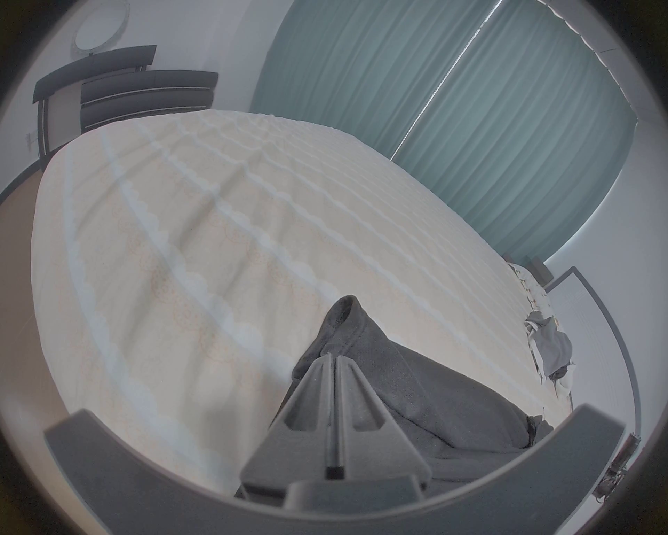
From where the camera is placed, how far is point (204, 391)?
7.9 cm

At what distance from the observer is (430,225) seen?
17.61 inches

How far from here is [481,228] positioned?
1.28 m

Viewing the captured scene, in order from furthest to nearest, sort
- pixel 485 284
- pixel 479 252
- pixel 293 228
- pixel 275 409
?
1. pixel 479 252
2. pixel 485 284
3. pixel 293 228
4. pixel 275 409

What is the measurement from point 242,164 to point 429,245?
0.38m

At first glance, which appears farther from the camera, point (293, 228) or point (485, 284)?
point (485, 284)

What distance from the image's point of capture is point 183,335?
91 millimetres

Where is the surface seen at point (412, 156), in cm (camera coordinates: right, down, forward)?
(63.4, -89.8, 124.4)

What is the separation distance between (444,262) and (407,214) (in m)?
0.14

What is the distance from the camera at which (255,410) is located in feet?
0.28

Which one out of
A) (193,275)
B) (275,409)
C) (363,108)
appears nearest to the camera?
(275,409)

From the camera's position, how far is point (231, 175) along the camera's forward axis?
0.21 meters

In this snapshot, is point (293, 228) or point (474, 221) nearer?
point (293, 228)

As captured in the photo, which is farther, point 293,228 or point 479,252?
point 479,252

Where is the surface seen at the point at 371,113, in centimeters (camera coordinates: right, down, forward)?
(30.8, -126.1, 117.8)

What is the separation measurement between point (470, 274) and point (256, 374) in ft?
1.59

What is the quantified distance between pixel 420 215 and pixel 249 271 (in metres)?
0.47

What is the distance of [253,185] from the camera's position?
0.713 feet

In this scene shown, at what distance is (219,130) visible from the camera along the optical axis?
0.29m

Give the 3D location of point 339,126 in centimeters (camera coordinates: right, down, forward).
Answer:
(4.7, -123.8, 134.5)

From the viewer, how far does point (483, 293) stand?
36.0 cm

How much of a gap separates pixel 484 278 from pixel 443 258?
230mm

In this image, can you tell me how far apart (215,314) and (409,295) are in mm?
207
